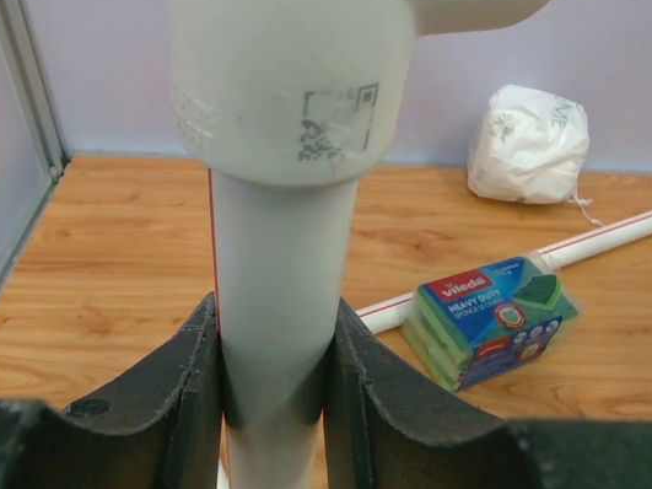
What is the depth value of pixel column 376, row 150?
Maybe 74 millimetres.
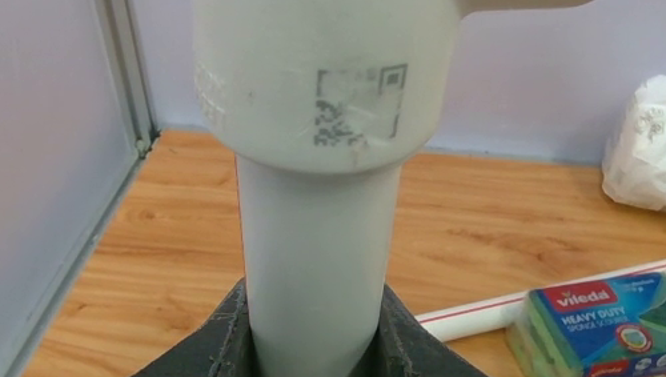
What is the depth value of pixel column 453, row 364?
Maybe 93 millimetres.
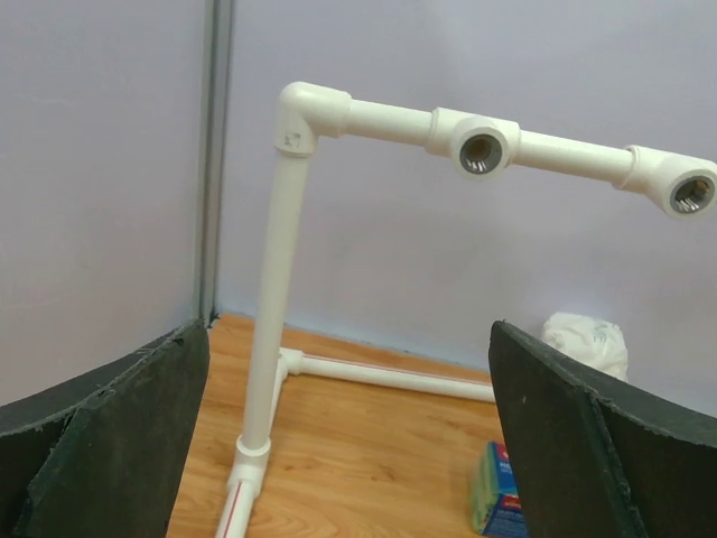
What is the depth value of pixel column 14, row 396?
Maybe 401 millimetres.
